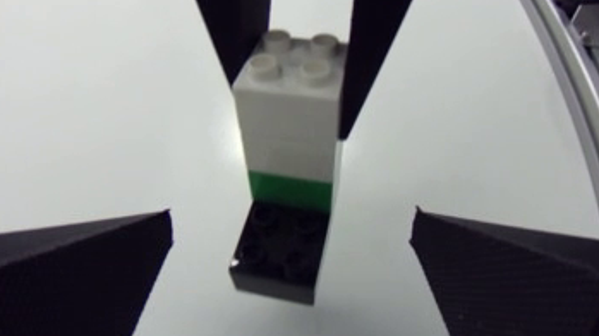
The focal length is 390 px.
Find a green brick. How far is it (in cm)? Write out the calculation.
Position in the image: (297, 192)
Opposite edges: (251, 185), (330, 198)
Size in pixels = √((330 − 251)² + (198 − 185)²) = 80 px
True size ≈ 2.9 cm
Distance = focal length × true size / size in pixels = 390 × 2.9 / 80 = 14.1 cm
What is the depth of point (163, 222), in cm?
10.6
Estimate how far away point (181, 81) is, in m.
0.313
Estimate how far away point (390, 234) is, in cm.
23.6
